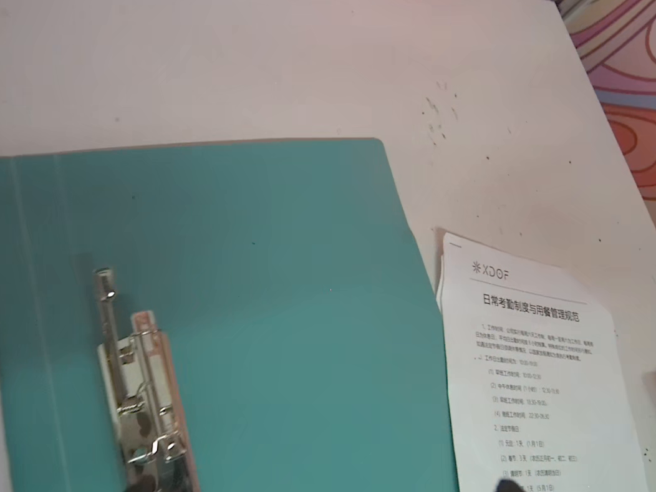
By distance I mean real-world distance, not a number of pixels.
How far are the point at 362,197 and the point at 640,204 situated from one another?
404mm

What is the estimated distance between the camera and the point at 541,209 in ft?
1.42

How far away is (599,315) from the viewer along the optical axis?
416 millimetres

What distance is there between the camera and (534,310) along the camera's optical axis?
0.38m

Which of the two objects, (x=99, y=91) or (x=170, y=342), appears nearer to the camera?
(x=170, y=342)

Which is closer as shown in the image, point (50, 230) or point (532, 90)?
point (50, 230)

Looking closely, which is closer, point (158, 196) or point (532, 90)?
point (158, 196)

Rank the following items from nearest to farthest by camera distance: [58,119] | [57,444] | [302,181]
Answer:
[57,444] < [58,119] < [302,181]

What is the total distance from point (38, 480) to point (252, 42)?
0.976 feet

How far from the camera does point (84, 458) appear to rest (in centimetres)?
19.4

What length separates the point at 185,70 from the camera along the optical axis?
296 mm

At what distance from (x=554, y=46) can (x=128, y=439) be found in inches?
24.21

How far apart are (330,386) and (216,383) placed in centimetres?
7.3

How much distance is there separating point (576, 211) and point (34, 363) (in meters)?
0.49

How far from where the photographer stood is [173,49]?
0.974 ft

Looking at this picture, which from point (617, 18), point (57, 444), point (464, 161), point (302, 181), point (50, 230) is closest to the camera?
point (57, 444)

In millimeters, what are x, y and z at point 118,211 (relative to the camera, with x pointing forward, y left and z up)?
(242, 122, 18)

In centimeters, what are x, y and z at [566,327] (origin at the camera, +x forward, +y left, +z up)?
(38.9, -21.8, -7.1)

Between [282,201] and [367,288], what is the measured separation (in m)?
0.08

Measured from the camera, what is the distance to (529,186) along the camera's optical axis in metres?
0.43

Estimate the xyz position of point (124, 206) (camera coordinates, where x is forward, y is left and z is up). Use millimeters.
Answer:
(244, 120, 21)

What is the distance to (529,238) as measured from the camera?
16.04 inches

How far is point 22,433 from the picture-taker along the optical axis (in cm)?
18.7
